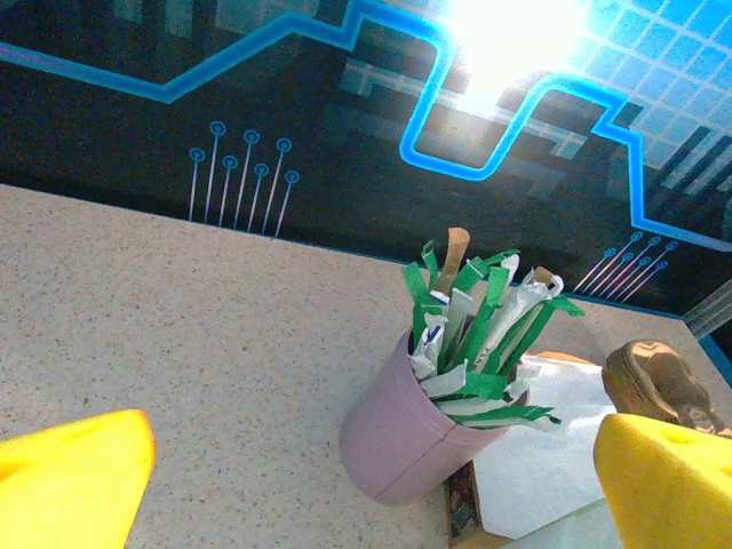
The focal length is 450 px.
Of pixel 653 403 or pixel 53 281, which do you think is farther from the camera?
pixel 653 403

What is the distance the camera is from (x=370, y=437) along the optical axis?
1.187 feet

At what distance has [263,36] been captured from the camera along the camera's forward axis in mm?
426

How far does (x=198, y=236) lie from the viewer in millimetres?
538

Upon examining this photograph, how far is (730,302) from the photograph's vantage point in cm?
76.3

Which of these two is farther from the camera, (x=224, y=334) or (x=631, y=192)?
(x=631, y=192)

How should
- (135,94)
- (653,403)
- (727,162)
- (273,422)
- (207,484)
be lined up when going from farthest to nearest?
(727,162)
(653,403)
(135,94)
(273,422)
(207,484)

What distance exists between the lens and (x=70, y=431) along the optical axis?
0.081 meters

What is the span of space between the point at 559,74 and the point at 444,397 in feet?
1.266

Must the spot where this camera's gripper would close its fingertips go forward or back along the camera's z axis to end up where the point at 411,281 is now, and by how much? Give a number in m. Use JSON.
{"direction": "forward", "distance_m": 0.190}

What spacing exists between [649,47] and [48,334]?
2.165 feet

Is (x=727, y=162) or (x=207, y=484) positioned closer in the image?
(x=207, y=484)

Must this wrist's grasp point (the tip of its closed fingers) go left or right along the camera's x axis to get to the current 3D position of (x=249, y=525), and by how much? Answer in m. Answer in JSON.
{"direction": "left", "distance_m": 0.093}

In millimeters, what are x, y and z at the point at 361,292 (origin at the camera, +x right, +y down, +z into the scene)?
(-5, 23, 570)

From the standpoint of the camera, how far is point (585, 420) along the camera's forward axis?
0.487 metres

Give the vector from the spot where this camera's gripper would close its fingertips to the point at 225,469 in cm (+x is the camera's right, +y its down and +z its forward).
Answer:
(-11.8, 12.9, 27.7)

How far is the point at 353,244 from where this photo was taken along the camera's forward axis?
2.057ft

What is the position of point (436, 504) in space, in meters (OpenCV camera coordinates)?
(0.065, 0.215, 0.411)

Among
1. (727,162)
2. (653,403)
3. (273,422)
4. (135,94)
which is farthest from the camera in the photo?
(727,162)

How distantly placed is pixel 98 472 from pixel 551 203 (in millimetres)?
626

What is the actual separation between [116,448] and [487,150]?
531mm

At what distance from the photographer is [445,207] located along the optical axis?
1.958 ft

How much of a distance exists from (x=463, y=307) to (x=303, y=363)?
0.771 ft

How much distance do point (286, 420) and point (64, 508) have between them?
0.364m

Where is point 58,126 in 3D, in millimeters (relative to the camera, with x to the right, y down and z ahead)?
(-327, -157, 469)

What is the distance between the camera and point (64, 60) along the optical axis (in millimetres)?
424

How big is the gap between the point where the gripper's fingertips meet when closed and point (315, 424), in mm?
353
